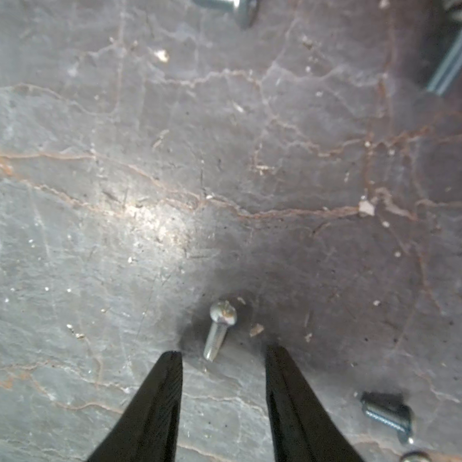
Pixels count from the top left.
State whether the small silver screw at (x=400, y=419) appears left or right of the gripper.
Right.
